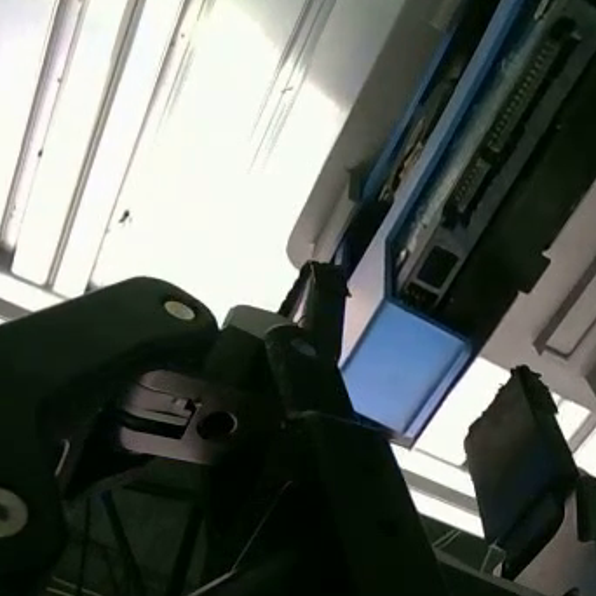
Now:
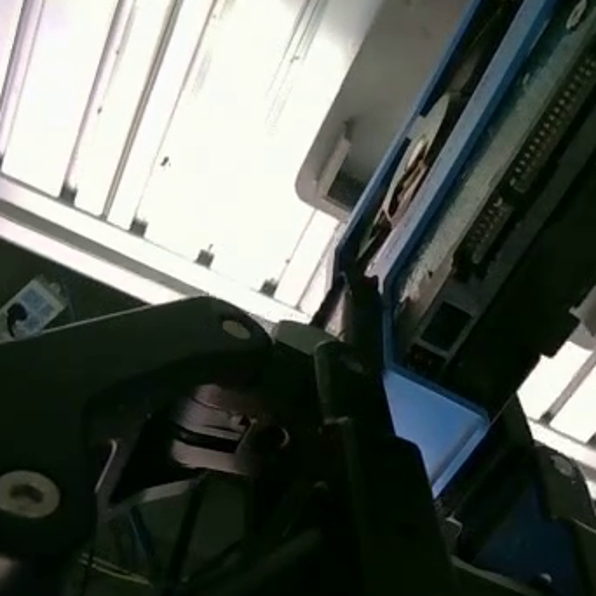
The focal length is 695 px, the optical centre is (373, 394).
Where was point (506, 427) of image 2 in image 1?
moved
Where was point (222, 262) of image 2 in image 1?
hidden
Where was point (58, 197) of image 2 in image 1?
out of view
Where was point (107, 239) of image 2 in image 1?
hidden
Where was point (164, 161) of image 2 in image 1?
[124, 216]
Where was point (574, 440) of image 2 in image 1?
out of view
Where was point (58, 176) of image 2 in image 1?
out of view
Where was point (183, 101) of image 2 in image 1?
[145, 143]
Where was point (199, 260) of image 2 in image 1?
hidden
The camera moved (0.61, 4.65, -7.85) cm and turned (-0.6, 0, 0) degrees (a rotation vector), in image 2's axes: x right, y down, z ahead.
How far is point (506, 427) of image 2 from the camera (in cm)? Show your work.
In image 1: it moved, so can't triangulate
Depth by eye: about 13.3 cm
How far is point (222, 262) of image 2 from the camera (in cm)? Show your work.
In image 1: hidden, so can't triangulate
Depth by eye: about 39.6 cm
